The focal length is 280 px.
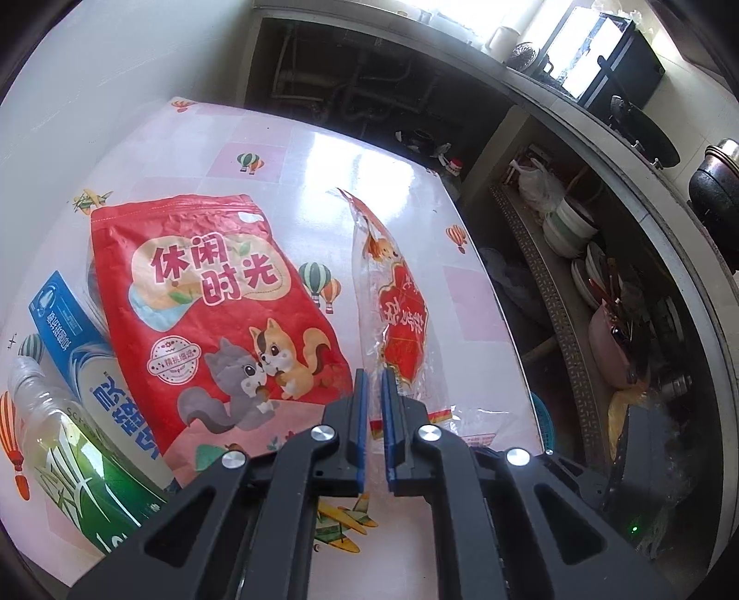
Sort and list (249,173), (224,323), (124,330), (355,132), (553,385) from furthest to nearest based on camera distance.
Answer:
1. (355,132)
2. (553,385)
3. (249,173)
4. (224,323)
5. (124,330)

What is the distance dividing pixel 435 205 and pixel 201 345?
1.221 feet

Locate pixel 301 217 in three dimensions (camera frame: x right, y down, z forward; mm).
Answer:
(-73, -99, 290)

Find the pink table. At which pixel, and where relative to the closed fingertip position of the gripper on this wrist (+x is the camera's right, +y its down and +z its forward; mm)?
(370, 162), offset (1, -266, 275)

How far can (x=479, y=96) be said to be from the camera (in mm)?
1007

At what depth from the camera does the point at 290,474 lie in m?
0.062

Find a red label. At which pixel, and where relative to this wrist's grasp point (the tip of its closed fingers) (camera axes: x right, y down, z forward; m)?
[400, 319], offset (0.017, -0.030, 0.024)

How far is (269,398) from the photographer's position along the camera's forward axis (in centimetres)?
13.9

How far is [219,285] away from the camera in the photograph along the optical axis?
14.9 centimetres

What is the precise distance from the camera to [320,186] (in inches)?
12.98

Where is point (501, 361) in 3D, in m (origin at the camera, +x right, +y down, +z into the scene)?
(0.140, 0.055, 0.278)

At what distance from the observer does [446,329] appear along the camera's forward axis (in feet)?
0.901

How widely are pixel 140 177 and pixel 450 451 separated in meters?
0.411

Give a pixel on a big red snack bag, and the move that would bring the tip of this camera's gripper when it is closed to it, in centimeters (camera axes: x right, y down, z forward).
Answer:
[208,296], offset (-8.9, -4.2, 1.0)

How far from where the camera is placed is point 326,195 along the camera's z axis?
32.4 cm

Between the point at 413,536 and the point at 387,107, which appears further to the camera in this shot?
the point at 387,107

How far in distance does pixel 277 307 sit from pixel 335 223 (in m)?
0.164

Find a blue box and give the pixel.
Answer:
(69, 342)

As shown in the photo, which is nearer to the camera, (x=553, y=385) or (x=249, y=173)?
(x=249, y=173)

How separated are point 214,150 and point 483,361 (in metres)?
0.431

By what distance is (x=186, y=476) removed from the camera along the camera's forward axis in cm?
9.4
